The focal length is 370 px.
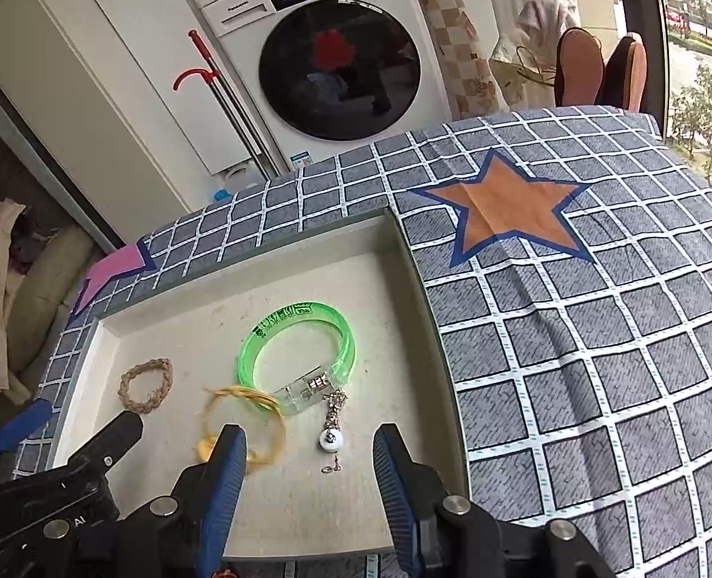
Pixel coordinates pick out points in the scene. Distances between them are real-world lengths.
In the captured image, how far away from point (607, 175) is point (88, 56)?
1.071 metres

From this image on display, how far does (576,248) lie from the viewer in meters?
0.229

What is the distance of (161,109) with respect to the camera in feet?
3.248

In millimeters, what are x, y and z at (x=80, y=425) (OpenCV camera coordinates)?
(-229, 109, 234)

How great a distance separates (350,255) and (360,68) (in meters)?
0.986

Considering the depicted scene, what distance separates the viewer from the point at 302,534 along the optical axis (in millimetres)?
154

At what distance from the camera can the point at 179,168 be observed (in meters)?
1.007

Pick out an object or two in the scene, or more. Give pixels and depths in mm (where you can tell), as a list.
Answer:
- green translucent bangle (296,349)
- tray (414,267): 211 mm
- small metal charm pendant (332,434): 188 mm
- counter (620,382): 159 mm
- thin yellow cord bracelet (245,425)

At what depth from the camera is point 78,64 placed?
1.982 ft

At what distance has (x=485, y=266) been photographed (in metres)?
0.241

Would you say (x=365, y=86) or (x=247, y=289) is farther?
(x=365, y=86)

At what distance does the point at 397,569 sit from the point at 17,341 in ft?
3.714

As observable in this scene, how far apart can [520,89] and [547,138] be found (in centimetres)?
60.2

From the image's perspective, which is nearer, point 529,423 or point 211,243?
point 529,423

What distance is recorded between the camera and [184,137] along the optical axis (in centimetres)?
111.3

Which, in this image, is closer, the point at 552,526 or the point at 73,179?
the point at 552,526

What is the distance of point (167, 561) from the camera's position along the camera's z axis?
0.052 m

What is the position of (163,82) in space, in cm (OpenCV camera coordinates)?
(-58.1, -69.9, 95.6)
